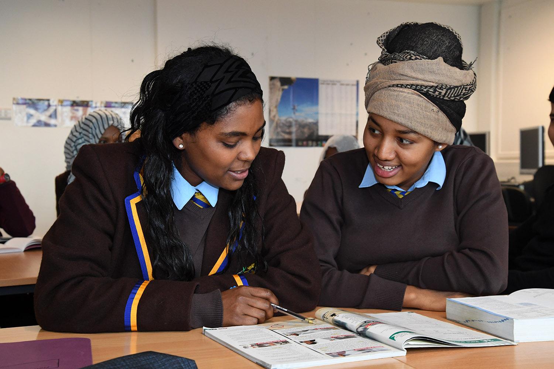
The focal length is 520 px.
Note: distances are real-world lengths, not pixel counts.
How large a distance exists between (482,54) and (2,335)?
21.9ft

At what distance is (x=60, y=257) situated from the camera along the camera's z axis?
1182 millimetres

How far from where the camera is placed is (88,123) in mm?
3752

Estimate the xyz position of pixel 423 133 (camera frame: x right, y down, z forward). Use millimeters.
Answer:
(406, -143, 1435)

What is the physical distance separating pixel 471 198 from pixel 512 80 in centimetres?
537

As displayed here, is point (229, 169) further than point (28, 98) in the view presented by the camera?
No

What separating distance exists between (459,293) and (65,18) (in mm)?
4969

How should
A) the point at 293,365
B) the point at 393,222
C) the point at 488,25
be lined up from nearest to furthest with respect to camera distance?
the point at 293,365, the point at 393,222, the point at 488,25

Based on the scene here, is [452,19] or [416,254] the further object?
[452,19]

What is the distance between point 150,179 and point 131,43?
450 centimetres

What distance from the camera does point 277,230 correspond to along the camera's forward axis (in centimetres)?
143

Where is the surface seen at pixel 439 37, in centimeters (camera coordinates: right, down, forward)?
(46, -41, 146)

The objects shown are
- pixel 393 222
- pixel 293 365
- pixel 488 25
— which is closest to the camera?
pixel 293 365

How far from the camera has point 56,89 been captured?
16.9ft

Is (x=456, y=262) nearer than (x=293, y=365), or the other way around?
(x=293, y=365)

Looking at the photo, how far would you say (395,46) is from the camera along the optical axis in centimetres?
151

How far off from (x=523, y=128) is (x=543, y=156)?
17.0 inches

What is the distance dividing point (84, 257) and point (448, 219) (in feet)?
3.34

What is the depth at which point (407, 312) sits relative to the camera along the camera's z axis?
1.27 metres

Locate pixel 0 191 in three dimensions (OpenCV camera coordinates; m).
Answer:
(-1.65, 0.04, 3.08)

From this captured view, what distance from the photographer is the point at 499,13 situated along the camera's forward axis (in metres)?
6.39

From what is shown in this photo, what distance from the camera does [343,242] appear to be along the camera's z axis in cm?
161

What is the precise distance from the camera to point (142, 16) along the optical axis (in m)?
5.45
